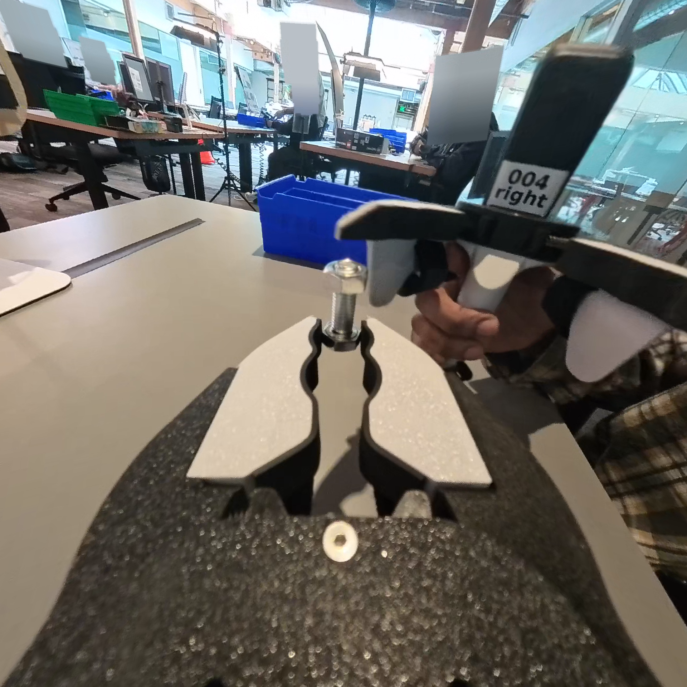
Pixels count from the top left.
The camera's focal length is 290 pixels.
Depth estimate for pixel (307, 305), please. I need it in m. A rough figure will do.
0.40m
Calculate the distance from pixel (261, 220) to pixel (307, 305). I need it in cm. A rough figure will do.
19cm
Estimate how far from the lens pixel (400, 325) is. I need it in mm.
391mm
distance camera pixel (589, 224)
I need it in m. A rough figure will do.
3.02m
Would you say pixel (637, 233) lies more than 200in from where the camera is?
no
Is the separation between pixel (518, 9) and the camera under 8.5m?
yes
